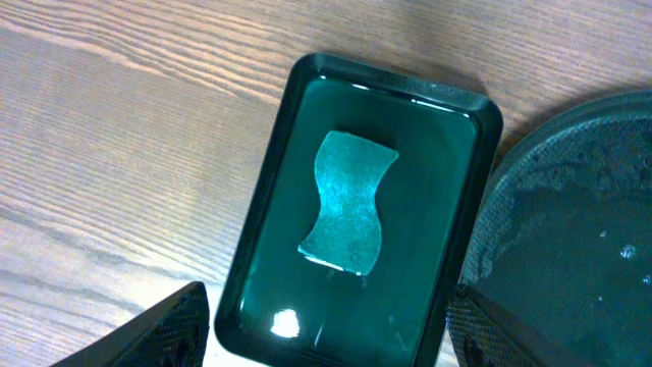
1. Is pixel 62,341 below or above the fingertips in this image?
below
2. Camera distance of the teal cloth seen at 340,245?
around 28.9 centimetres
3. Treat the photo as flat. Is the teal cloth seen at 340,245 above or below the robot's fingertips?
above
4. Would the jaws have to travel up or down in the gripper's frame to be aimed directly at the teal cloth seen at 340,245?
down
